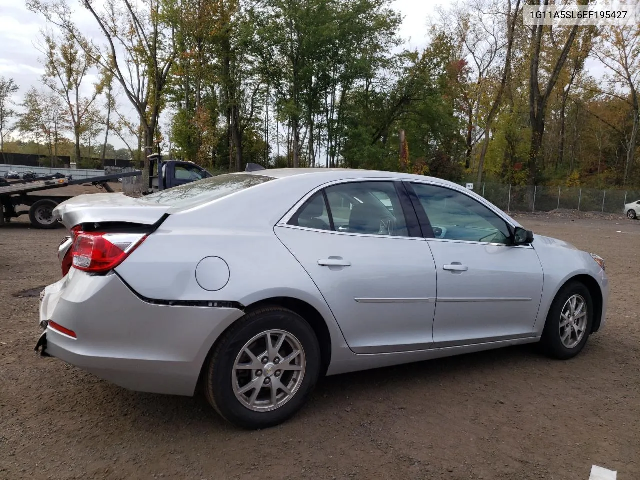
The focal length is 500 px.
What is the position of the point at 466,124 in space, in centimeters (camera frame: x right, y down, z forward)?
(1273, -1008, 4350)

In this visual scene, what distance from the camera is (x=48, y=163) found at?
212 feet

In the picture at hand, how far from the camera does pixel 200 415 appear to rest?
10.3 ft

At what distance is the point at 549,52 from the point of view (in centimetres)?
3703

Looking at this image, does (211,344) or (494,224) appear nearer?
(211,344)

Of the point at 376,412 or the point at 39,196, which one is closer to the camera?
the point at 376,412

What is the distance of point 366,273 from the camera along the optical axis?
10.5 feet

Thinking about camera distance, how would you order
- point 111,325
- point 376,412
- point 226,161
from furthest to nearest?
1. point 226,161
2. point 376,412
3. point 111,325

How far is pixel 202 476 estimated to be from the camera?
8.22 ft

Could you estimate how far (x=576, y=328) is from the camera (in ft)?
14.7

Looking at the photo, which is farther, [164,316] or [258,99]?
[258,99]

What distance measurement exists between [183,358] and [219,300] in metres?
0.36

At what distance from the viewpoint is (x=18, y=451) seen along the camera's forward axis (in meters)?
2.66

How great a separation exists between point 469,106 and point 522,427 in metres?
47.0

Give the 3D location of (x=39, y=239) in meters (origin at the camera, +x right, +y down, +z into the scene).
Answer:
(-6.42, -0.02, 11.42)

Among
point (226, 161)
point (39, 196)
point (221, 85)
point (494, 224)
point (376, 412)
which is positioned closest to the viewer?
point (376, 412)

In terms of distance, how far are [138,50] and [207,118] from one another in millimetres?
5275

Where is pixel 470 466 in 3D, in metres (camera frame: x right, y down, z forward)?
(0.82, 1.22, 2.70)

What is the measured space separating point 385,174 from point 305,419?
1.84 meters

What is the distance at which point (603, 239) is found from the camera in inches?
666

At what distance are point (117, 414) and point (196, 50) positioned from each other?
29329 millimetres

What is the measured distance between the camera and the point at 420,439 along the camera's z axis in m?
2.96

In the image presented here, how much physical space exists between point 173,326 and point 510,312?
265 centimetres
